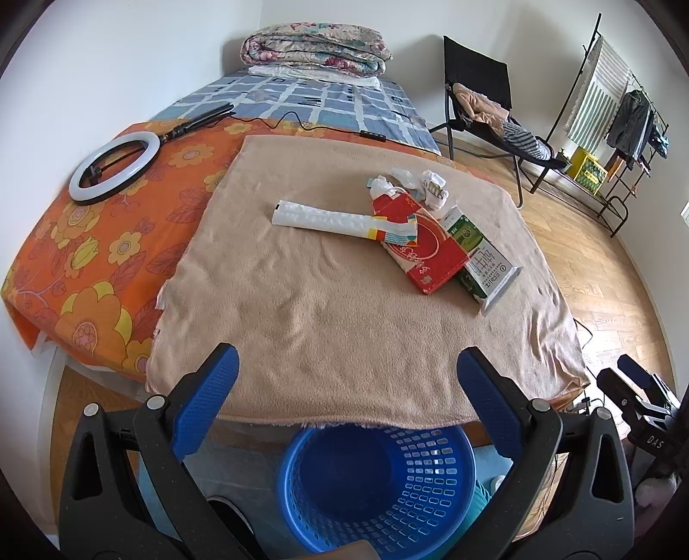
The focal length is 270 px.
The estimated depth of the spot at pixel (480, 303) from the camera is 32 cm.
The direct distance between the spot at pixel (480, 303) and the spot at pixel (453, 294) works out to 4 cm.
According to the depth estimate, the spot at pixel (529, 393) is 27 cm from the camera.
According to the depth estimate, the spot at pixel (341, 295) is 30 cm from the camera.
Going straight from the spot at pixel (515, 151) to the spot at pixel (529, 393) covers 105 cm.
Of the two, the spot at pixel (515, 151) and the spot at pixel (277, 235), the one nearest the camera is the spot at pixel (277, 235).
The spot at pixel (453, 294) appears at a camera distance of 33 cm.
